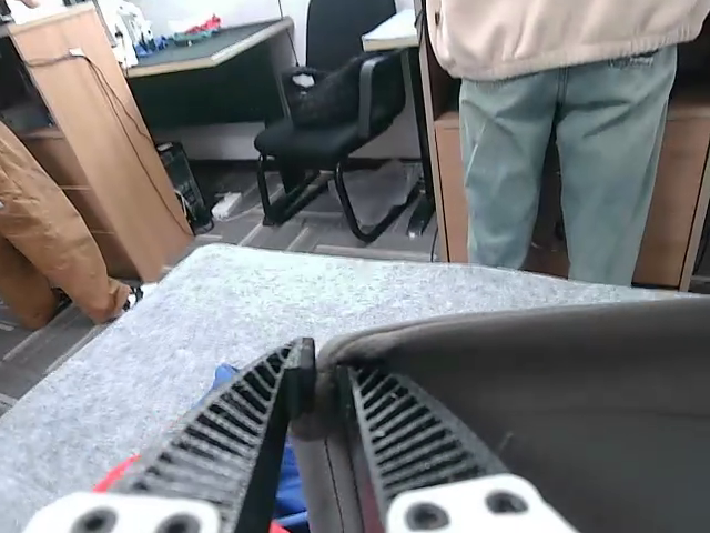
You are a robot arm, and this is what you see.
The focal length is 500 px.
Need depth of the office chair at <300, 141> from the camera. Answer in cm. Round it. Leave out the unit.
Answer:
171
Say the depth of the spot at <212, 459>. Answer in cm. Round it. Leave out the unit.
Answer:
9
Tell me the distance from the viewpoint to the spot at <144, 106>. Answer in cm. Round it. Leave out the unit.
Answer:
220
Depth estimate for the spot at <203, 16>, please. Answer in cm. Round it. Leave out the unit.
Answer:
213
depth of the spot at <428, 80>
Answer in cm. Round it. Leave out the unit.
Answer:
102
